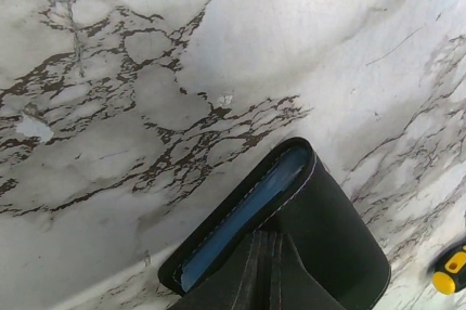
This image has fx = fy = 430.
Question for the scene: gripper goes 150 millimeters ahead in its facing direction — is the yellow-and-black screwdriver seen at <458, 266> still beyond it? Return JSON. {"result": false}
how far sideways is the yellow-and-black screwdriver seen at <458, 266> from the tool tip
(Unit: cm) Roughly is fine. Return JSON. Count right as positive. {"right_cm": 13}
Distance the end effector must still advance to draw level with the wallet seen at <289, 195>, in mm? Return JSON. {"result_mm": 12}
